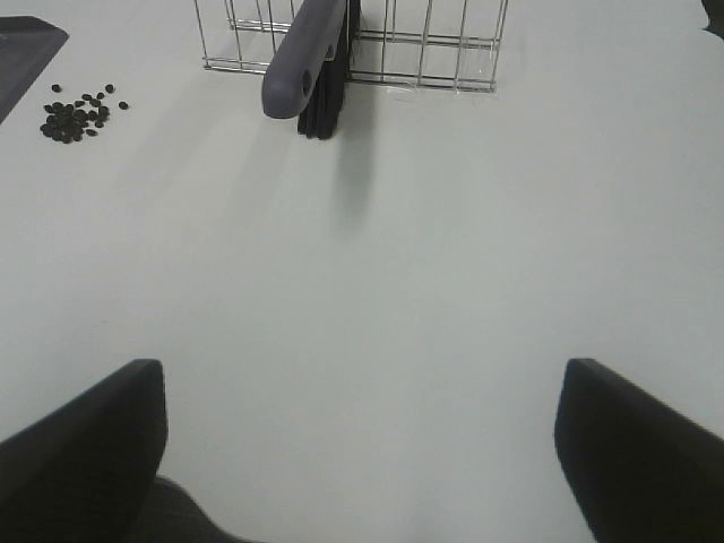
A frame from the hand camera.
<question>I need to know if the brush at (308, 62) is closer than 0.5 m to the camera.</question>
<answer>Yes</answer>
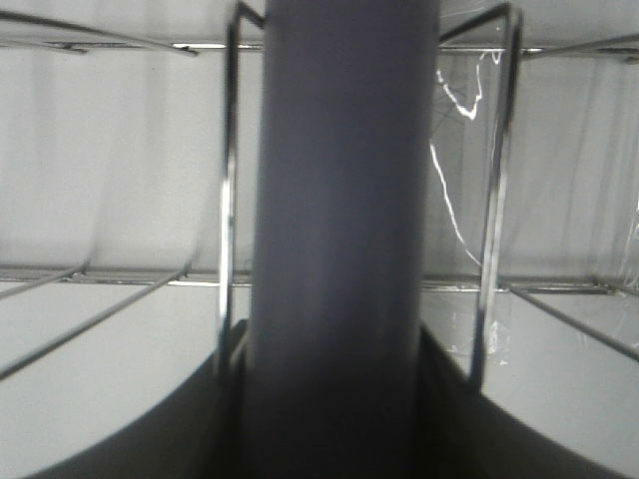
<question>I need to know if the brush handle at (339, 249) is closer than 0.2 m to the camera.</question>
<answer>Yes</answer>
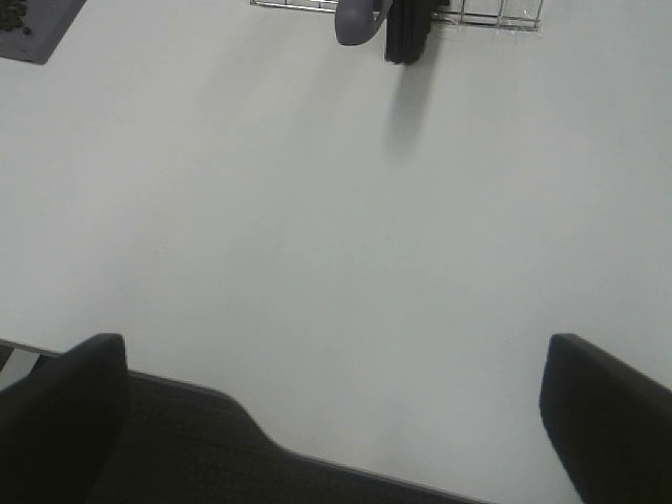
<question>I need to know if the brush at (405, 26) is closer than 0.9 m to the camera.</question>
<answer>Yes</answer>
